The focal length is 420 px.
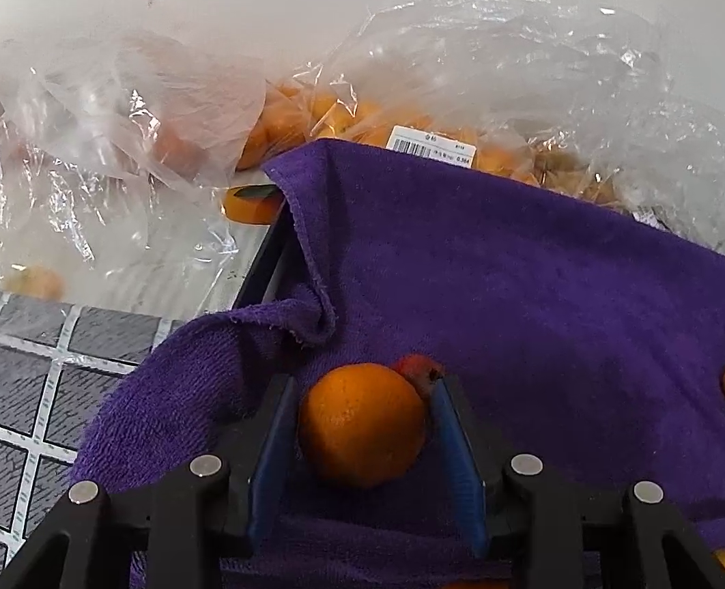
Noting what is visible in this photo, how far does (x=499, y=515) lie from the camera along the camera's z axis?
2.72 inches

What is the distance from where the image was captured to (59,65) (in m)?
0.180

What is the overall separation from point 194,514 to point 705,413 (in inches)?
9.71

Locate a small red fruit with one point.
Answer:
(419, 368)

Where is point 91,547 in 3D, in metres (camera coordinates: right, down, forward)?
(-0.046, 0.044, 0.051)

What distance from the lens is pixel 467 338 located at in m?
0.185

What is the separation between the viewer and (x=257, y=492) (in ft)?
0.242

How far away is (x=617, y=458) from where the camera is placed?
150 mm

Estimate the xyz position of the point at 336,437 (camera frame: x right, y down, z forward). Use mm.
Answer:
(-7, 36, 103)

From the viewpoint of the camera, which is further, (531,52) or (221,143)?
(531,52)

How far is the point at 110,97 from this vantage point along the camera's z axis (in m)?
0.183

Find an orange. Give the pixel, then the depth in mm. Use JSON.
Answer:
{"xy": [362, 422], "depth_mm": 104}

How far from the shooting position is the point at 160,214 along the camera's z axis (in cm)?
17.7

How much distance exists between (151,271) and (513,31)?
0.299 m

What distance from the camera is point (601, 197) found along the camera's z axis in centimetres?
25.9

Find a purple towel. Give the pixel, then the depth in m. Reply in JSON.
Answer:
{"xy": [543, 282], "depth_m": 0.224}

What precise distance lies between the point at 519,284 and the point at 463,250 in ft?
0.121

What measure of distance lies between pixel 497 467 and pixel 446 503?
0.211 feet

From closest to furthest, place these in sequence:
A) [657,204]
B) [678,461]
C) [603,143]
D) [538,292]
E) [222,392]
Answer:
[222,392] < [678,461] < [538,292] < [657,204] < [603,143]
